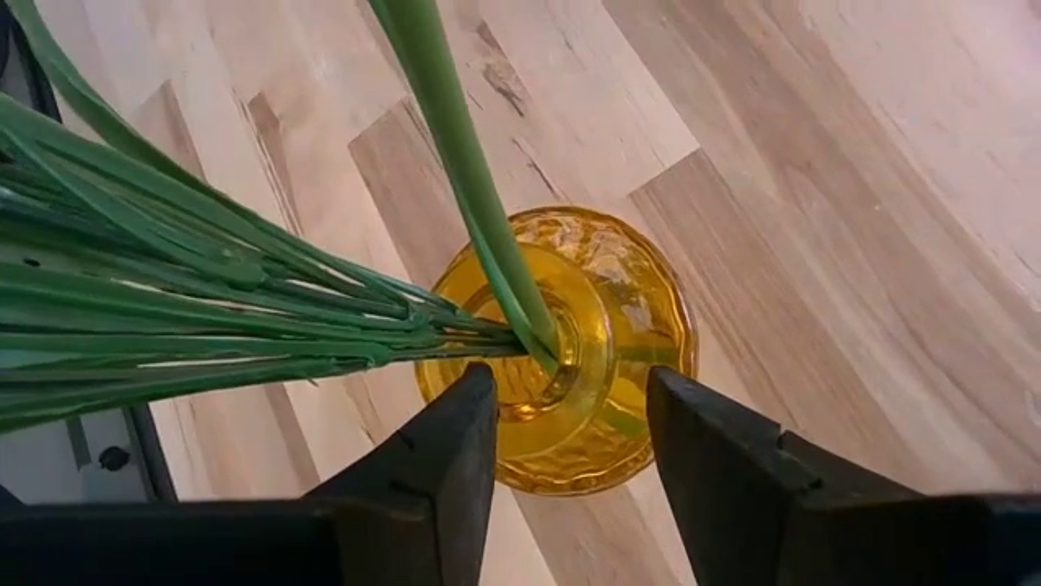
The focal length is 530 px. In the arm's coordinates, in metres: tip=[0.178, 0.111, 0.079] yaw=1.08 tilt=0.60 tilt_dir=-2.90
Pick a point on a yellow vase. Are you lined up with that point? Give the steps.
Yellow vase: at (573, 448)
Where the gripper would land if lowered vertically: (603, 377)
Offset right in the image ≈ -0.008 m
Offset up in the image ≈ -0.018 m
Image right, in the arm's axes = (cos(yaw), sin(yaw)) = (cos(1.08), sin(1.08)) = (0.471, 0.882)
Image up, in the arm's axes = (-sin(yaw), cos(yaw)) = (-0.882, 0.471)
Move = offset right * image right + offset up * image up = -0.008 * (0.471, 0.882) + (-0.018) * (-0.882, 0.471) = (0.012, -0.016) m
Target = tip + move = (0.178, 0.111) + (0.012, -0.016) = (0.190, 0.095) m
Distance to move = sqrt(0.012^2 + (-0.016)^2) = 0.02000 m
Lined up (within 0.02 m)? 0.02000 >= 0.02, so no
